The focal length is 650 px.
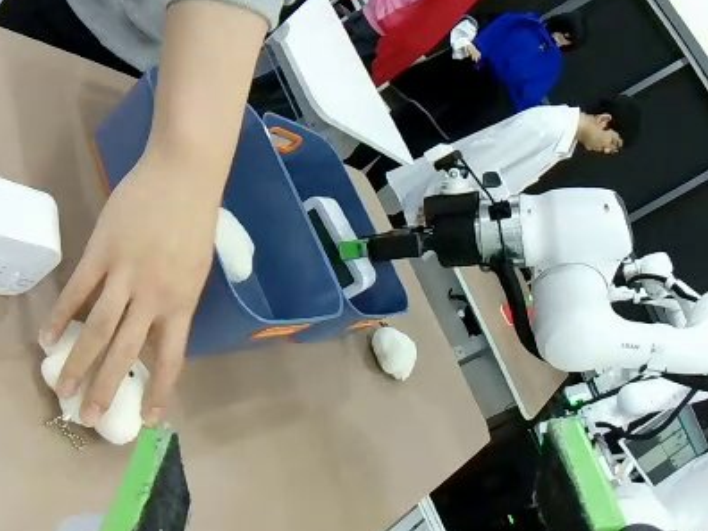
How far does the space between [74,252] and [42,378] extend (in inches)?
4.99

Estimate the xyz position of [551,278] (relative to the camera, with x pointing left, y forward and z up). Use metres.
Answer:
(-0.203, 0.646, -0.013)

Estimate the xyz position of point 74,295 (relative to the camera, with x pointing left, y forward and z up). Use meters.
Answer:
(0.184, 0.399, -0.020)

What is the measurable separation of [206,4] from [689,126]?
431.6cm

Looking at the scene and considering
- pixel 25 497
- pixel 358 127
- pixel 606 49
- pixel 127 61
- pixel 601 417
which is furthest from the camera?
pixel 606 49

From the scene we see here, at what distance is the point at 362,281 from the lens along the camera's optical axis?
31.75 inches

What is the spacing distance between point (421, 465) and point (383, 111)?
51.97 inches

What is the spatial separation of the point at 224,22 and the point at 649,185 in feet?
13.99

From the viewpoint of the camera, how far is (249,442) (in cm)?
58.9

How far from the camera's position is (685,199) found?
13.141ft

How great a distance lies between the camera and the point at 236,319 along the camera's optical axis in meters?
0.52

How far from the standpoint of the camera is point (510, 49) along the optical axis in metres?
3.26

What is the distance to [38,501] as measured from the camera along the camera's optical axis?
0.37 meters

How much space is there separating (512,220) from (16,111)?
525 mm

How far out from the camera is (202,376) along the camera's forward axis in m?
0.58

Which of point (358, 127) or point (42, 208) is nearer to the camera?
point (42, 208)

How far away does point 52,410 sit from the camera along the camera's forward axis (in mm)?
417

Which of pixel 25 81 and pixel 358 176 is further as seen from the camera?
pixel 358 176

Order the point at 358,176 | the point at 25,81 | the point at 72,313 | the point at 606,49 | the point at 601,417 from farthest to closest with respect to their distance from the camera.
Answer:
the point at 606,49
the point at 601,417
the point at 358,176
the point at 25,81
the point at 72,313

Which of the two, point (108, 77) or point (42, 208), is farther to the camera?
point (108, 77)

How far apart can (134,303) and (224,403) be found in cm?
21.3

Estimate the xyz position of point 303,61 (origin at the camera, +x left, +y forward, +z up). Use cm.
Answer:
(12.5, 152.3, 49.6)

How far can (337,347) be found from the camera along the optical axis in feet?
2.71
